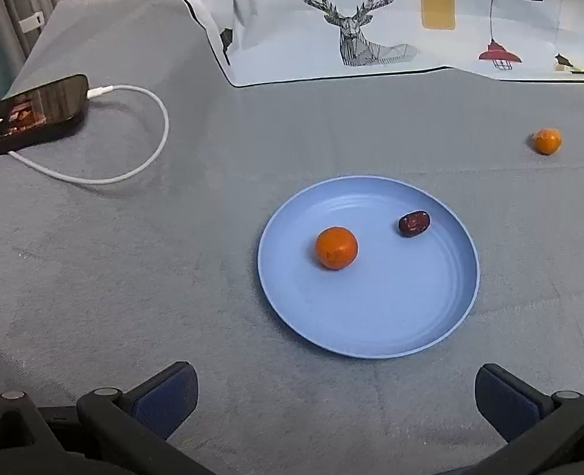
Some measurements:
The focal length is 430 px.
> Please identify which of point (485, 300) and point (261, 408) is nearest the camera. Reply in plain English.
It looks like point (261, 408) is nearer.
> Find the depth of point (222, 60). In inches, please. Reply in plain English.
Estimated at 22.3in.
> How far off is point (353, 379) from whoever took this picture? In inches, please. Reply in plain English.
12.9in.
